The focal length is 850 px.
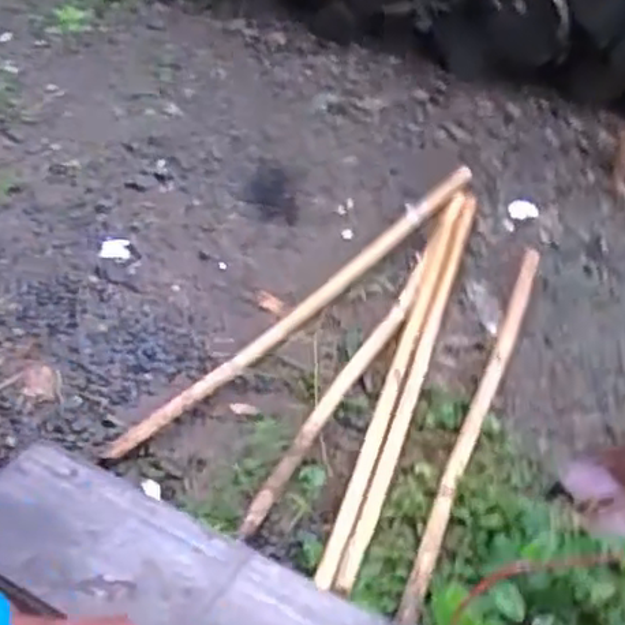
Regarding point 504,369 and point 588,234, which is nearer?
point 504,369

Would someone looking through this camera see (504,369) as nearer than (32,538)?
No

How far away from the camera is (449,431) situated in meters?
1.67

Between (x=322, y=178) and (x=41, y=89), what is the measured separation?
0.95m

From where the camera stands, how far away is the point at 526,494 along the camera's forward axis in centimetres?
153.1

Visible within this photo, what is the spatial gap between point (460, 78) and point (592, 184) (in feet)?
1.80

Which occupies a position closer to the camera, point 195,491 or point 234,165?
point 195,491

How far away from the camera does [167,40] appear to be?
2.77 m

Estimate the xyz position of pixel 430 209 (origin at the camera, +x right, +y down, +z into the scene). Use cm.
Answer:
(27.9, -24.5, 217.2)

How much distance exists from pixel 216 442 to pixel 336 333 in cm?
41.4

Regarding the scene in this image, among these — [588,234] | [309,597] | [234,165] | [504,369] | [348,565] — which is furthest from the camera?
[234,165]

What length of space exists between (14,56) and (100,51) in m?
0.28

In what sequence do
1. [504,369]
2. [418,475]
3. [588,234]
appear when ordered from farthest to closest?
1. [588,234]
2. [504,369]
3. [418,475]

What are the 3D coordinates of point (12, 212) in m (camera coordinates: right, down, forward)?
(-0.792, -0.264, 2.186)

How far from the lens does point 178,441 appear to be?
1.66 metres

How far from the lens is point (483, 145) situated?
2.45 metres

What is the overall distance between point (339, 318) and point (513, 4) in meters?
1.08

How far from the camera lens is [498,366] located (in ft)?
5.91

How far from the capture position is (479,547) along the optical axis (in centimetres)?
145.0

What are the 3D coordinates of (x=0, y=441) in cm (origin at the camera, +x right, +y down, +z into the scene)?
(-61.7, 25.4, 159.8)

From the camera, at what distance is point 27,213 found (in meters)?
2.18

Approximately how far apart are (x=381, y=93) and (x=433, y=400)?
46.88 inches

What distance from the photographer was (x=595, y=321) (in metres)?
1.97
